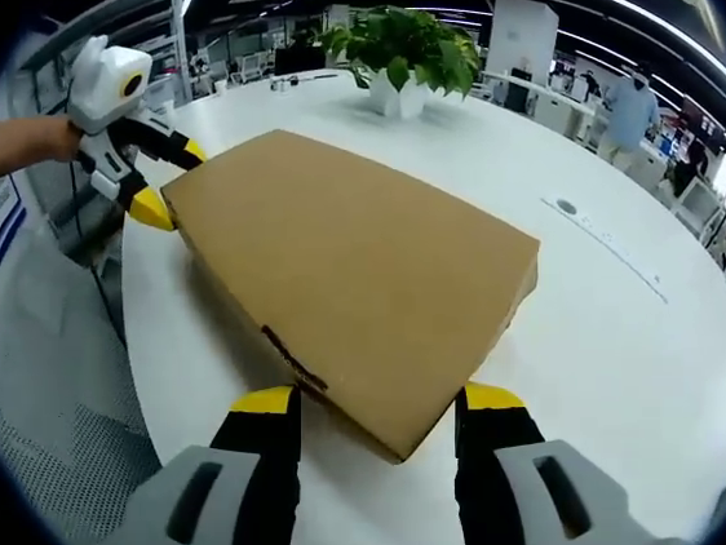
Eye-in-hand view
**Question:** Length of the straight line joining pixel (550, 270) and pixel (359, 156) (metres)? Digits only.
**Answer:** 0.241

**Question:** Tell me how far into the scene pixel (412, 153) sits, measured from the camera. Answer in metres. Digits only.
**Answer:** 0.438

**Question:** is pixel (359, 156) behind pixel (239, 230) depth-wise
**Answer:** Yes

**Question:** What's the camera depth reading for pixel (505, 274) (metres)? Digits only.
**Answer:** 0.129

**Question:** Pixel (430, 66) further away than pixel (503, 363)?
**Answer:** Yes

